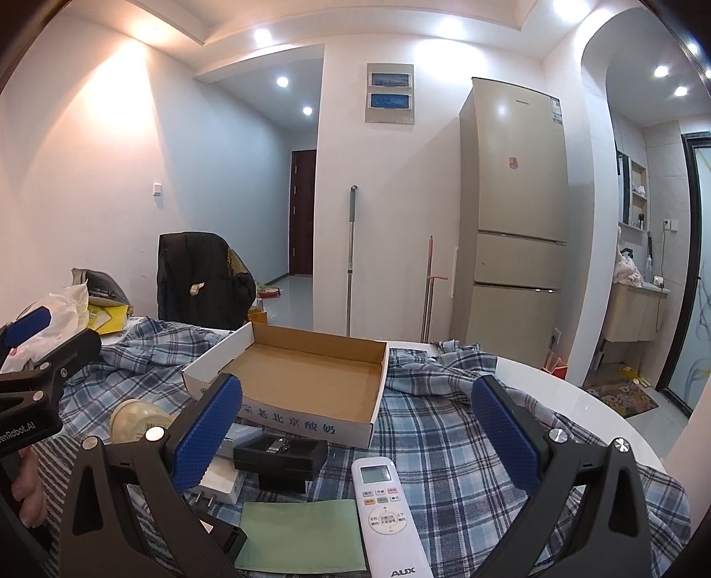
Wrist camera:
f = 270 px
- Tell me the distance between the white AUX remote at (x=389, y=516) and the white plug adapter at (x=220, y=483). Report lengths in millimeters.
- Roughly 139 millimetres.
- In this photo, does the black case at (x=280, y=454) lie less than 300 millimetres from the point the shot was taken from? Reply YES or NO.
- YES.
- please estimate depth for the spot at pixel (x=451, y=446)
Report lengths in millimeters.
- Roughly 252 millimetres.
- Which of the two, the spot at pixel (x=298, y=322) or the white plug adapter at (x=220, y=483), is further from the camera?
- The spot at pixel (x=298, y=322).
- Which is further off, the spot at pixel (x=201, y=344) or the white AUX remote at (x=389, y=516)?
- The spot at pixel (x=201, y=344).
- So how far away from us is the spot at pixel (x=532, y=189) in this picture? Report lengths in millimeters.
- Roughly 1030 millimetres.
- Where along the depth axis is the spot at pixel (x=565, y=239), counting from the camera? Report lengths in millimeters.
- Roughly 1053 millimetres.
- Let me know the depth of the spot at pixel (x=581, y=384). Report lengths in millimeters.
- Roughly 1295 millimetres.
